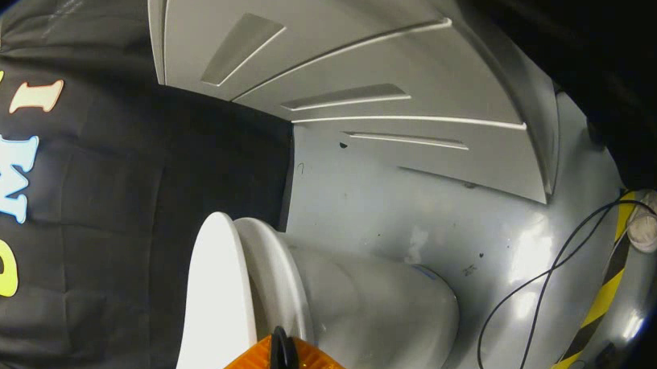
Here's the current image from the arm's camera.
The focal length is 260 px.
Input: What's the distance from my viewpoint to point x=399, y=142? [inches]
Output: Around 15.5 inches.
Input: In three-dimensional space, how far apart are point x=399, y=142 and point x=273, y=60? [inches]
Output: Around 9.9 inches, point to point.
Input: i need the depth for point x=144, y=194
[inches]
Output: About 30.9 inches.
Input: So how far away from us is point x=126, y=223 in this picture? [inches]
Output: Estimated at 28.5 inches.
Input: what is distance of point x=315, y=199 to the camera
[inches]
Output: The camera is 36.1 inches from point x=315, y=199.
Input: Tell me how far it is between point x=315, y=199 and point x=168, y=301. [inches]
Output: roughly 27.9 inches
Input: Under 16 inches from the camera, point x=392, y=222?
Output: No
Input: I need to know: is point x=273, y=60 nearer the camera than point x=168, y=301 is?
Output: Yes
